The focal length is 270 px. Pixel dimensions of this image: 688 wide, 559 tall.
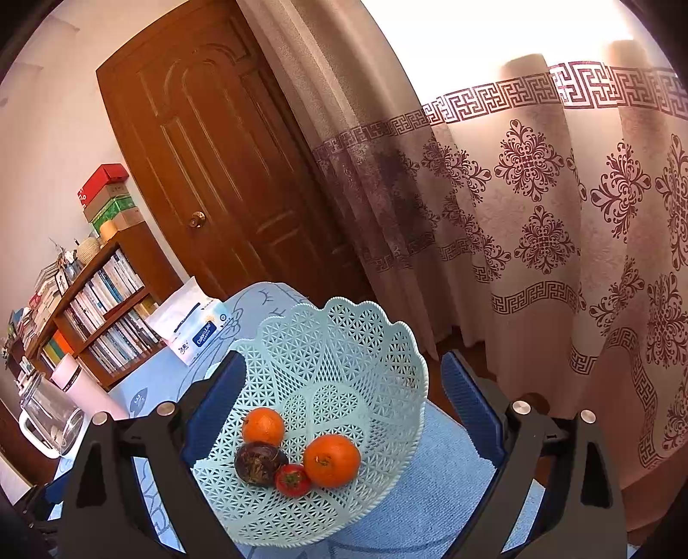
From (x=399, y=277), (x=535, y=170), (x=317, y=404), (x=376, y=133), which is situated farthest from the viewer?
(x=399, y=277)

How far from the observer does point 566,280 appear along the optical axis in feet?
1.258

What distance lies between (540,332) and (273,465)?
60.7 cm

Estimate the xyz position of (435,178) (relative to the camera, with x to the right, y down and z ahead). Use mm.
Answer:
(255, -282, 649)

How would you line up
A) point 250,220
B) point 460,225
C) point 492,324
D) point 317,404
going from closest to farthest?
point 317,404 → point 492,324 → point 460,225 → point 250,220

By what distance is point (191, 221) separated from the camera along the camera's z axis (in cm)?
102.7

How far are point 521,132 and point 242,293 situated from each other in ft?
1.950

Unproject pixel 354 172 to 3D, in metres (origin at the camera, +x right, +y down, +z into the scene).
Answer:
(0.038, -0.311, 0.709)

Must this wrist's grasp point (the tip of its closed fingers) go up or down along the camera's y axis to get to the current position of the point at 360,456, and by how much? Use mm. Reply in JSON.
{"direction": "down", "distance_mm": 90}

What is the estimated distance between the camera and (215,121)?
88.7cm

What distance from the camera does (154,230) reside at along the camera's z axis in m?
0.997

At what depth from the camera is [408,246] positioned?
2.558 ft

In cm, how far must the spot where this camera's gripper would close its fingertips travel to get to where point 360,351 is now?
9.8

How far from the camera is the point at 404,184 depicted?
0.706 meters

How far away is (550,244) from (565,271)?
0.065 m

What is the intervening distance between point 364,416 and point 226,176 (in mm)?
1105

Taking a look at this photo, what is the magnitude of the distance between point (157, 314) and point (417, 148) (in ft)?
2.288

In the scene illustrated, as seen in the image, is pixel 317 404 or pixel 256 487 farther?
pixel 317 404

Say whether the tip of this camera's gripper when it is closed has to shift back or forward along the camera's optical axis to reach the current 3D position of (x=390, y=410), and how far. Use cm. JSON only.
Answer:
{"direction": "forward", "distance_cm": 4.3}

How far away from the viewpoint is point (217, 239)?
1089 millimetres

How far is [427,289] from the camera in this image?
86.0 cm

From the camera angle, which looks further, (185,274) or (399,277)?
(185,274)

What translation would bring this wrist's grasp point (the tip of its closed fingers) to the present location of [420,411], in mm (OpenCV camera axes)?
(42, 34, -2)

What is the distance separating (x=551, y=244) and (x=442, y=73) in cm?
36.0

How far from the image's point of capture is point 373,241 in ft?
2.684

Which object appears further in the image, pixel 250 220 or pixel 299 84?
pixel 250 220

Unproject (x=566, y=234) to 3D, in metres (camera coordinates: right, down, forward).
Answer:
(0.404, -0.084, 0.340)
